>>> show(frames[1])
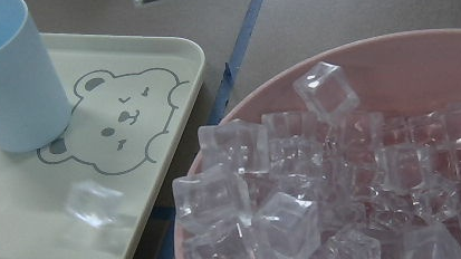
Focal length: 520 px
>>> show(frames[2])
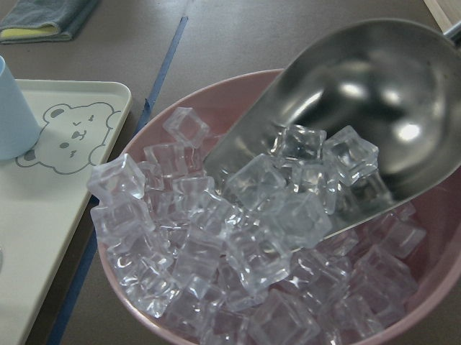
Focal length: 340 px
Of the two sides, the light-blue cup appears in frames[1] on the left.
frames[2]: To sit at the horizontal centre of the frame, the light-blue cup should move right.
